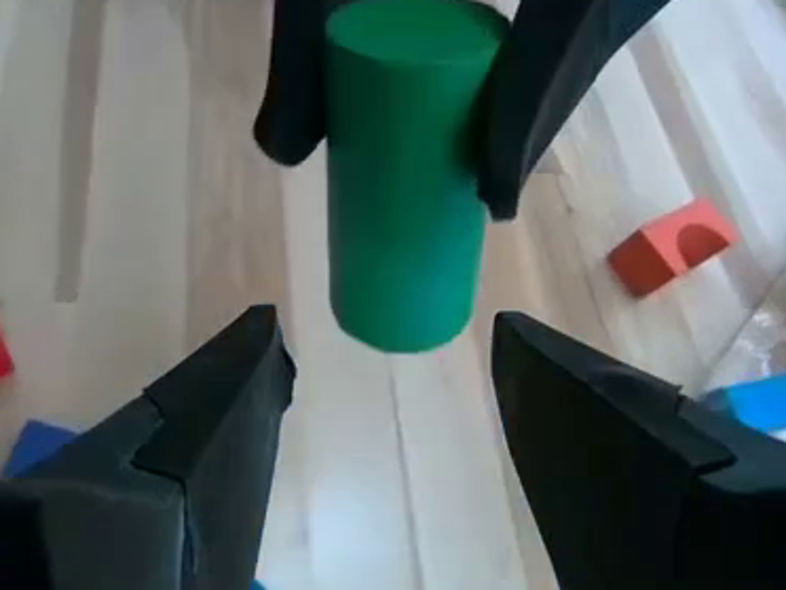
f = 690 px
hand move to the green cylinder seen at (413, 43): Right by 0.2 cm; up by 4.4 cm; forward by 1.2 cm.
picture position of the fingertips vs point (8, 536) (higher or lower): Higher.
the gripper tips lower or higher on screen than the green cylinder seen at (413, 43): Lower.
